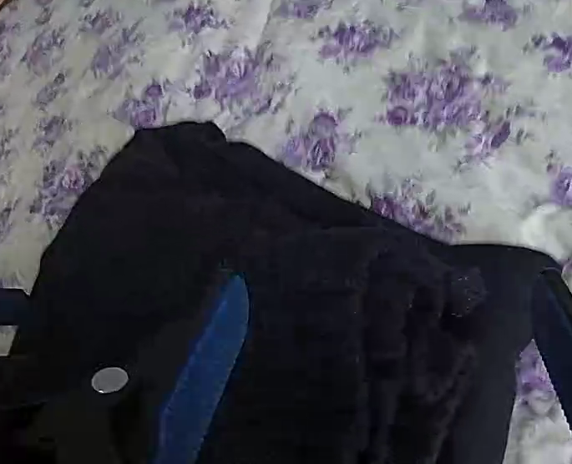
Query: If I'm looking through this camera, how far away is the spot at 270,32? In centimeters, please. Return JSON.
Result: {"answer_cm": 39.5}
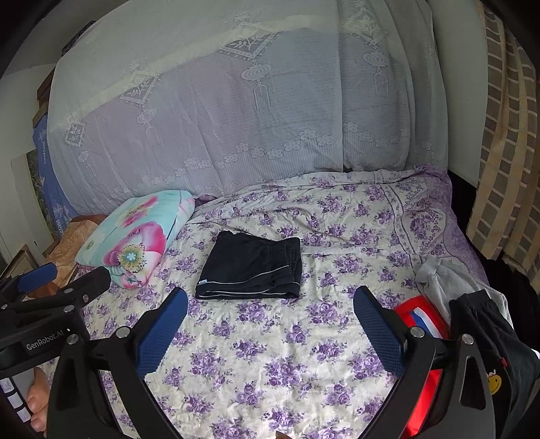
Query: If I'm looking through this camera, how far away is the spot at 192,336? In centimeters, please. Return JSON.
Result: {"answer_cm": 40.3}
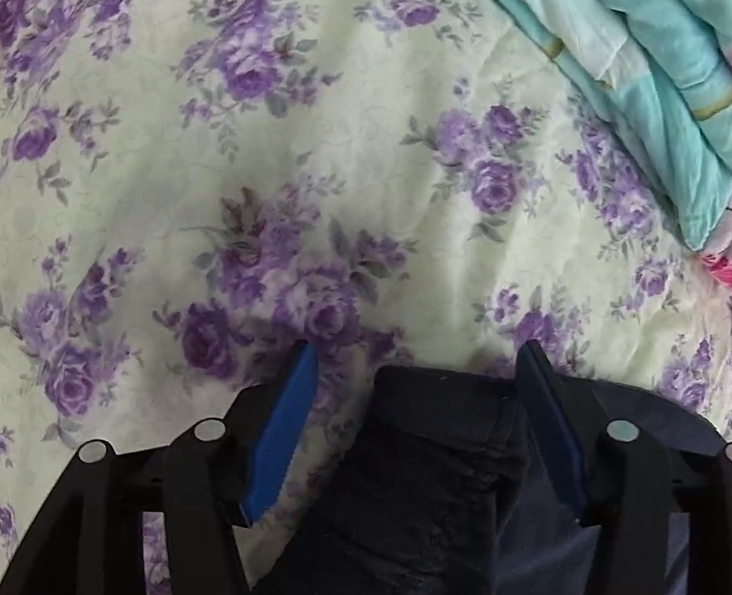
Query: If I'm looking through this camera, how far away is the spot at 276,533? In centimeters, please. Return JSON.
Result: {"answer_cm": 11.5}
